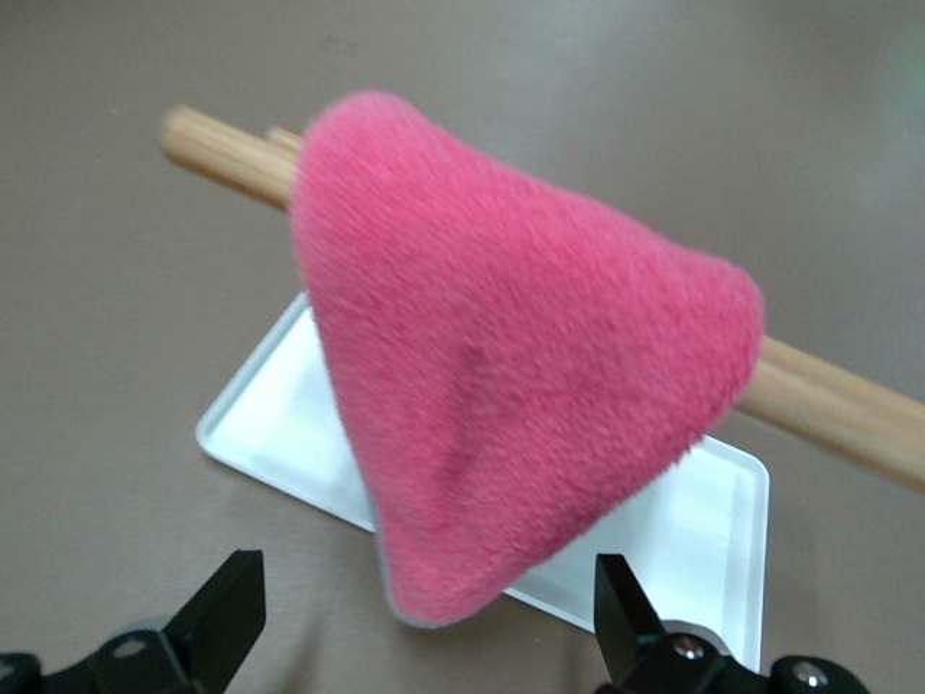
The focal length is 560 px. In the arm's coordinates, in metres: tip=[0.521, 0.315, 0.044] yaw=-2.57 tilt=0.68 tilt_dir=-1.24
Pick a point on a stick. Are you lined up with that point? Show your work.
Stick: pixel (811, 398)
Where the gripper would land, going straight down: (431, 565)
Offset right in the picture: about 0.076 m
Offset up in the picture: about 0.021 m
Picture right, in the arm's axes = (cos(yaw), sin(yaw)) = (cos(-2.57), sin(-2.57)) = (-0.841, -0.541)
Picture up, in the arm's axes = (-sin(yaw), cos(yaw)) = (0.541, -0.841)
Move = offset right * picture right + offset up * picture up = 0.076 * (-0.841, -0.541) + 0.021 * (0.541, -0.841) = (-0.053, -0.059) m
Target = tip + move = (0.521, 0.315) + (-0.053, -0.059) = (0.468, 0.256) m
Length of the move = sqrt((-0.053)^2 + (-0.059)^2) = 0.079 m
Lined up (within 0.02 m)? 0.079 >= 0.02, so no
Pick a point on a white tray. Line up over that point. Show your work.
White tray: pixel (688, 534)
Where the gripper would land, going straight down: (431, 565)
Offset right in the picture: about 0.120 m
Offset up in the picture: about 0.027 m
Picture right, in the arm's axes = (cos(yaw), sin(yaw)) = (cos(-2.57), sin(-2.57)) = (-0.841, -0.541)
Picture up, in the arm's axes = (-sin(yaw), cos(yaw)) = (0.541, -0.841)
Move = offset right * picture right + offset up * picture up = 0.120 * (-0.841, -0.541) + 0.027 * (0.541, -0.841) = (-0.086, -0.088) m
Target = tip + move = (0.521, 0.315) + (-0.086, -0.088) = (0.435, 0.227) m
Length of the move = sqrt((-0.086)^2 + (-0.088)^2) = 0.123 m
Already lined up (within 0.02 m)? 0.123 >= 0.02, so no
